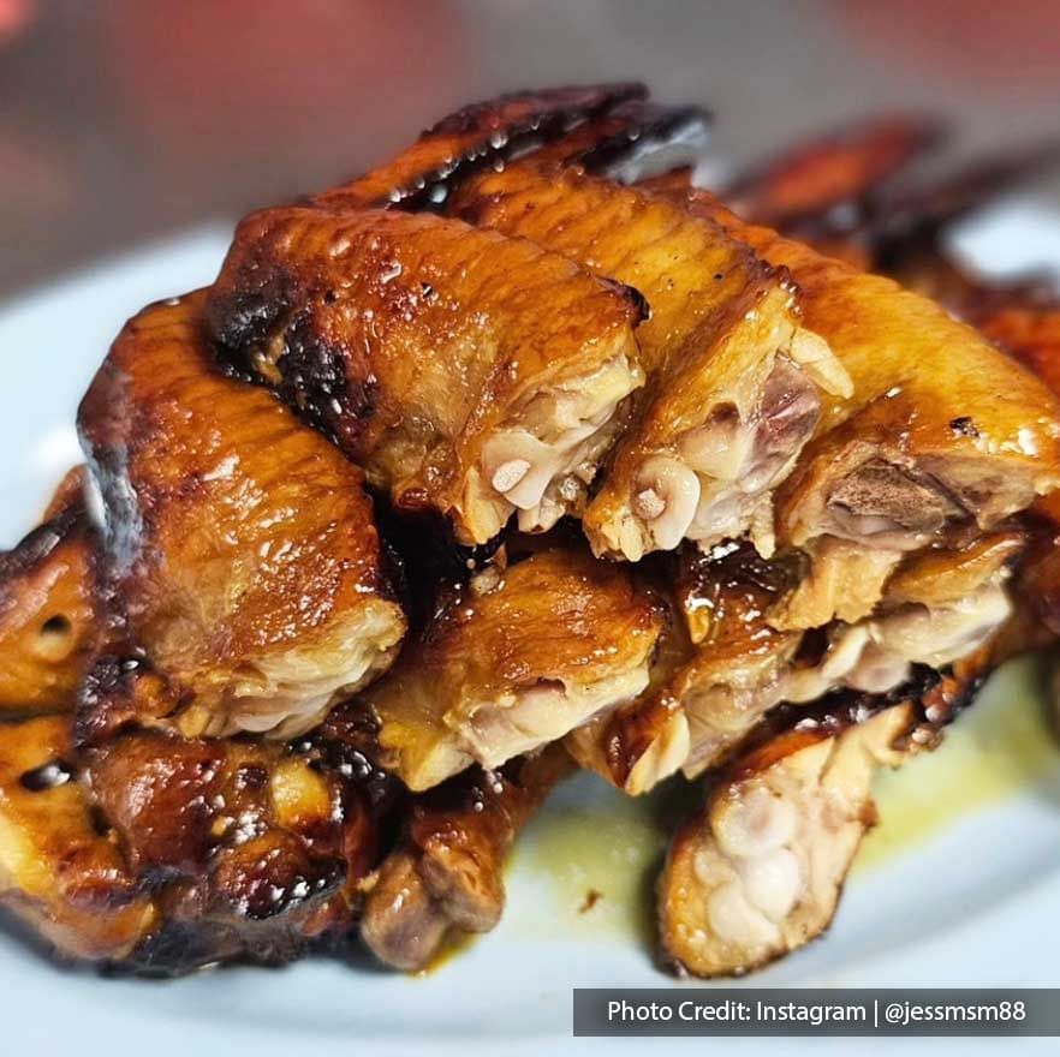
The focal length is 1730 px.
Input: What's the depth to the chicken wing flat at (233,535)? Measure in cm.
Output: I'd estimate 26.0 cm.
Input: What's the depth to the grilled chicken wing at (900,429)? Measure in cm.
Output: I'd estimate 25.8 cm.
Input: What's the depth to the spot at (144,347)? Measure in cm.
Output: I'd estimate 28.5 cm.
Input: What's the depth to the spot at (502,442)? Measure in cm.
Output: I'd estimate 24.7 cm.
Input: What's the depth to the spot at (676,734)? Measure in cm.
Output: I'd estimate 28.0 cm.
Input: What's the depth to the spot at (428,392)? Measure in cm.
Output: I'd estimate 26.0 cm.
